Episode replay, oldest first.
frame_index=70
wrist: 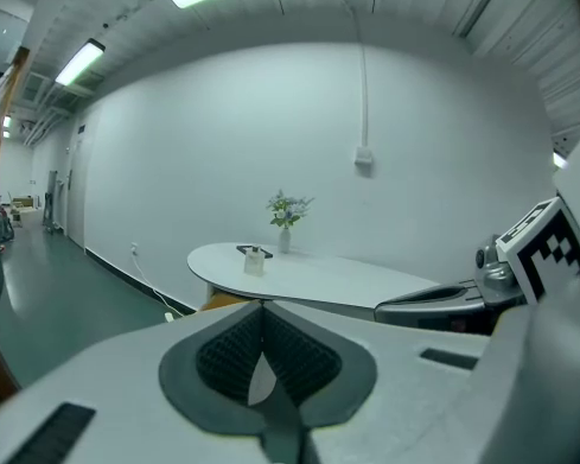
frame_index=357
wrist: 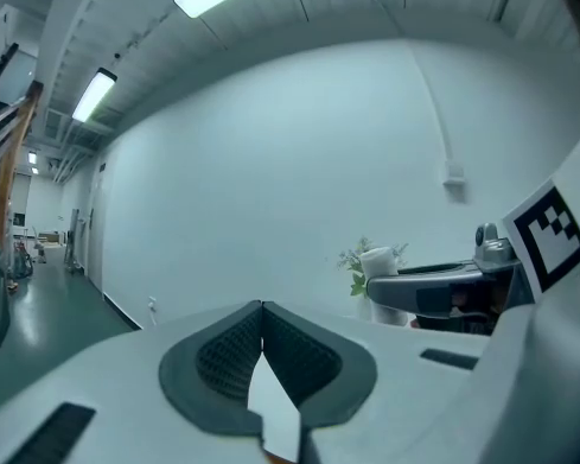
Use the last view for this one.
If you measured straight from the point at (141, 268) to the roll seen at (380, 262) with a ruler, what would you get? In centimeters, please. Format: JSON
{"result_cm": 161.1}

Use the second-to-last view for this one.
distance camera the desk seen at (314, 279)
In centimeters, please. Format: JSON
{"result_cm": 66.7}

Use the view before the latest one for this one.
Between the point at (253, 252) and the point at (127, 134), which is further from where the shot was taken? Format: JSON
{"result": "point at (127, 134)"}

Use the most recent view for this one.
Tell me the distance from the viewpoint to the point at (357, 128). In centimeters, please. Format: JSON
{"result_cm": 72.8}

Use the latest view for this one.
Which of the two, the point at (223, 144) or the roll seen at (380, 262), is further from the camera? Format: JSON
{"result": "point at (223, 144)"}

